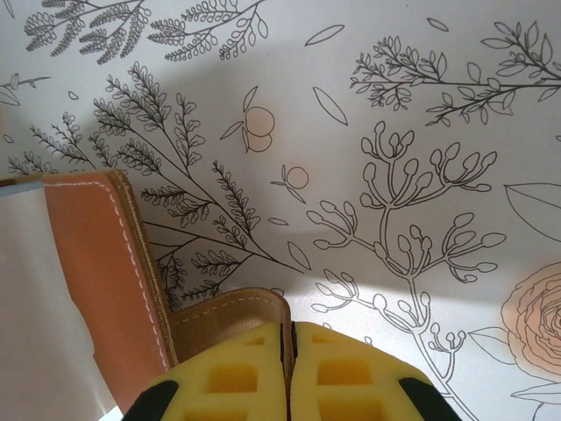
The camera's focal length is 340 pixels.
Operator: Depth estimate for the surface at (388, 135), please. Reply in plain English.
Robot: The distance from the camera to the surface at (388, 135) is 9 centimetres.
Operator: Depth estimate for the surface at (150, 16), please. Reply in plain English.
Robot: The distance from the camera to the surface at (150, 16) is 10 centimetres.
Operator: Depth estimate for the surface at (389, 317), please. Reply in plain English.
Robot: The distance from the camera to the surface at (389, 317) is 11 centimetres.
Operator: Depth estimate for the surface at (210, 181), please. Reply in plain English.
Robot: The distance from the camera to the surface at (210, 181) is 11 centimetres.
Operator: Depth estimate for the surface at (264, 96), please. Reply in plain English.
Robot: The distance from the camera to the surface at (264, 96) is 10 centimetres.
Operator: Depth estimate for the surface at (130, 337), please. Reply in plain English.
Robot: The distance from the camera to the surface at (130, 337) is 9 centimetres.
